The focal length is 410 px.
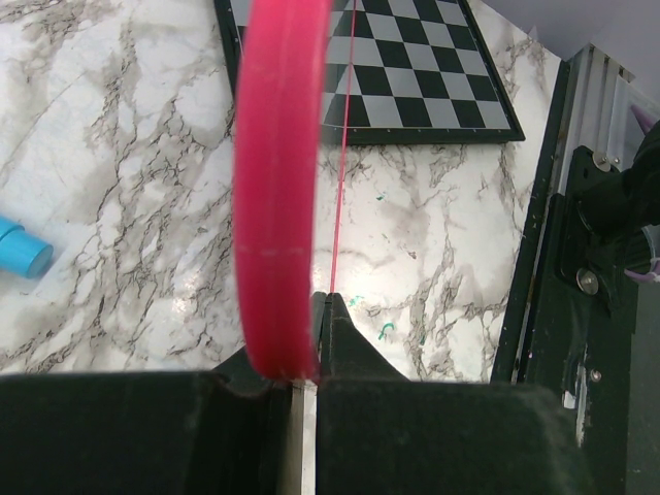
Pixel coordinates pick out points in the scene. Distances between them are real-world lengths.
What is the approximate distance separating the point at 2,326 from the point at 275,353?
0.260 metres

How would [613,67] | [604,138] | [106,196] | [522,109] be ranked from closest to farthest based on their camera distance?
[106,196] → [522,109] → [604,138] → [613,67]

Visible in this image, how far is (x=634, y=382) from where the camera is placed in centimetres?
40.9

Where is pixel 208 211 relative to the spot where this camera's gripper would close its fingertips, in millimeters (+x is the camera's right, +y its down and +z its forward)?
(-90, -50, 164)

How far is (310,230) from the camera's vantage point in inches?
2.51

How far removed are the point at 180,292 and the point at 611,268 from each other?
0.450 meters

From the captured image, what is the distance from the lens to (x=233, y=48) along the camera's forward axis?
0.347 metres

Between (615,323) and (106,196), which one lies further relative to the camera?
(615,323)

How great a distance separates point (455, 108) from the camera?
1.392 feet

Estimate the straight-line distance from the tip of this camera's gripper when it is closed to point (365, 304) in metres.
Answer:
0.190

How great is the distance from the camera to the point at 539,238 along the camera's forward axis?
43.7 centimetres

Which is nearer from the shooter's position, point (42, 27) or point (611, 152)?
point (42, 27)

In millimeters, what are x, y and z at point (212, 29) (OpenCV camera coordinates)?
(-112, -208, 373)

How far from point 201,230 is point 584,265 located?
39.5cm

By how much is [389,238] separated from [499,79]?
0.260 meters

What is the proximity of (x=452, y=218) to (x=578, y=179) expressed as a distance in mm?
199

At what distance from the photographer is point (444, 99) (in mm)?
422

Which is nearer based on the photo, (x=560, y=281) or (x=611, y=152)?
(x=560, y=281)

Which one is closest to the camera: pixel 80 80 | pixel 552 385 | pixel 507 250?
pixel 80 80

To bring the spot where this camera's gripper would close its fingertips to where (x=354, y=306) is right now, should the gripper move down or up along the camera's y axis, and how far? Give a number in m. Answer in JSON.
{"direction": "down", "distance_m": 0.025}

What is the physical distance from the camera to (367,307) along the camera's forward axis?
0.334m

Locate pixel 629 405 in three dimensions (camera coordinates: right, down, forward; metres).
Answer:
(0.294, 0.152, 0.396)

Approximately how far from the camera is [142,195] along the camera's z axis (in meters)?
0.299

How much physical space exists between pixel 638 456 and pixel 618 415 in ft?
0.127

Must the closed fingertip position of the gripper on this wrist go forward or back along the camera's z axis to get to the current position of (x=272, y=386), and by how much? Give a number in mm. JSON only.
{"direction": "back", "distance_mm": 79}

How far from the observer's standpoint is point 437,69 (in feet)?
1.425

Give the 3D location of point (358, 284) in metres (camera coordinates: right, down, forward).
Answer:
(0.021, 0.026, 0.338)
